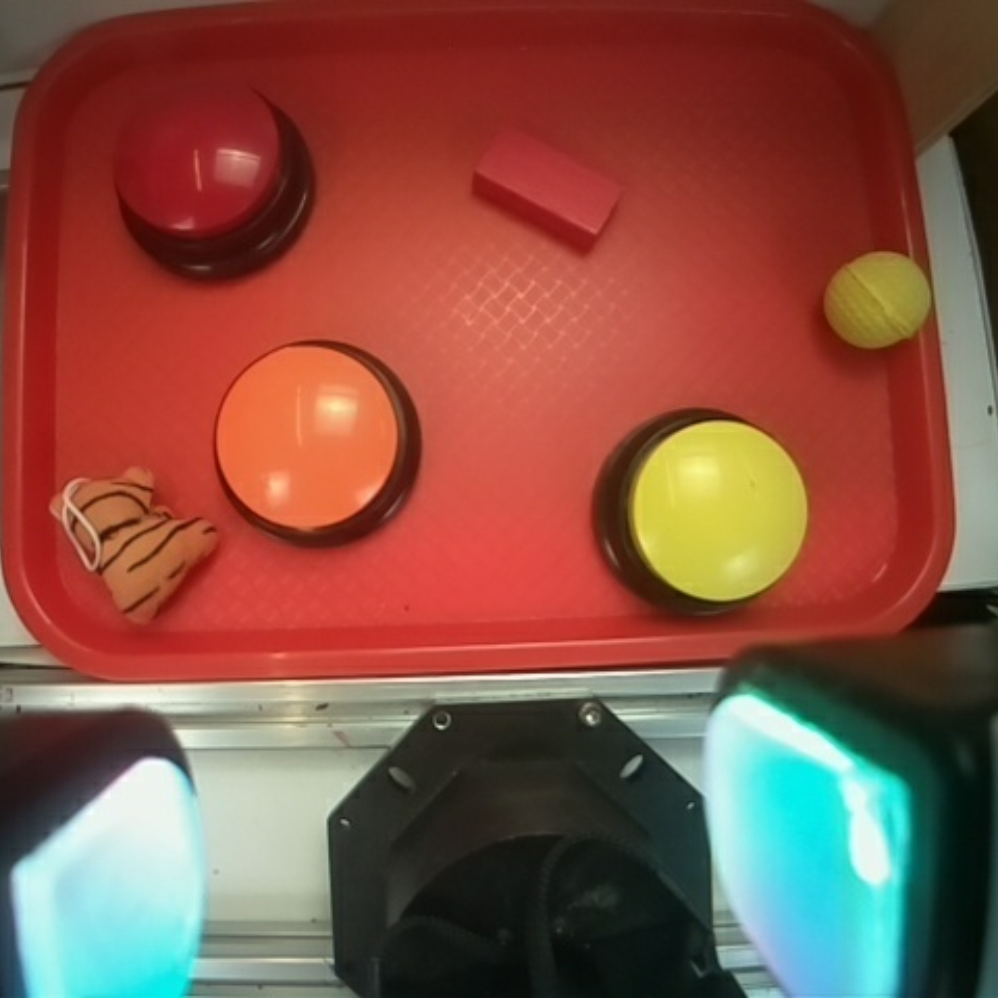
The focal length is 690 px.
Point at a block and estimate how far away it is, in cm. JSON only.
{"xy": [545, 186], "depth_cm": 29.3}
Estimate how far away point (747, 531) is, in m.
0.26
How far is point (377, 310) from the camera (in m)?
0.30
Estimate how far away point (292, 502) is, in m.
0.26
